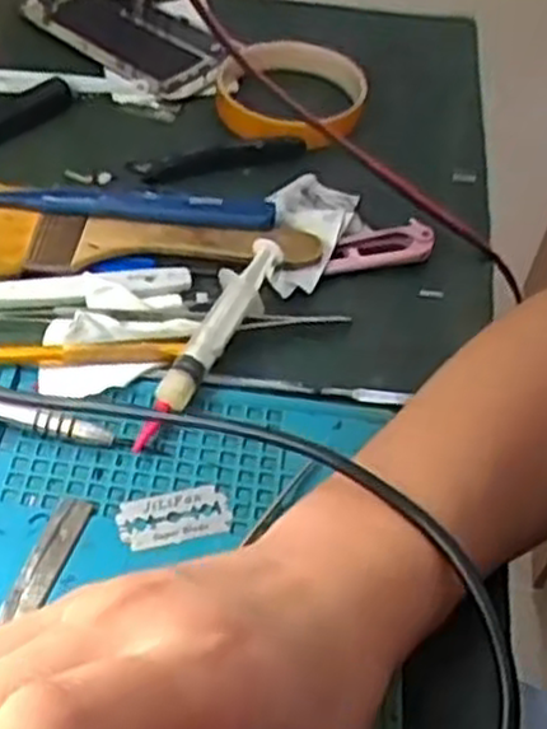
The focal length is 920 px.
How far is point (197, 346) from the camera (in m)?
0.370
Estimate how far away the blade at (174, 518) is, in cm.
34.2
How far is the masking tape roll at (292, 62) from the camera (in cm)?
50.7
